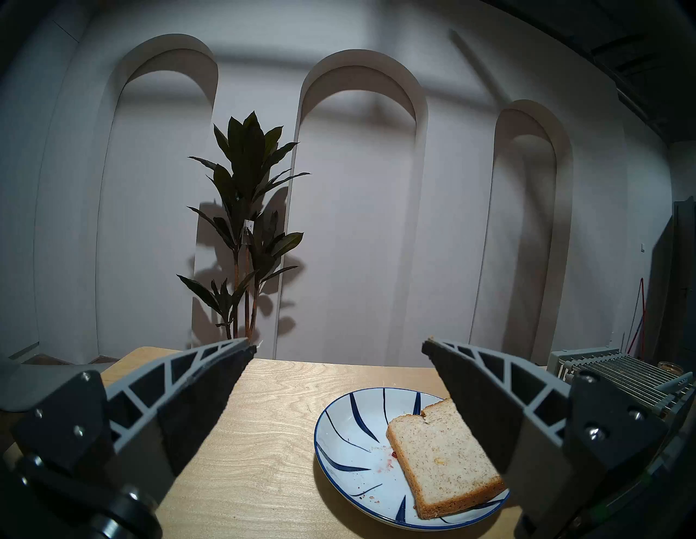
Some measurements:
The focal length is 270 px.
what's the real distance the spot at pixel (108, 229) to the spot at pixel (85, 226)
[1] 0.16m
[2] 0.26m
1
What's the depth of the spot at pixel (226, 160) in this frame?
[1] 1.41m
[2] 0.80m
1
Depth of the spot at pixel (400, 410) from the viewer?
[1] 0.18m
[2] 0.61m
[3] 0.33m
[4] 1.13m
3
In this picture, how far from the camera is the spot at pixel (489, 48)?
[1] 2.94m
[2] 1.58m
2
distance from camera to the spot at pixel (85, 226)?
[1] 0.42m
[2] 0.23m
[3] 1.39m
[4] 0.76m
3
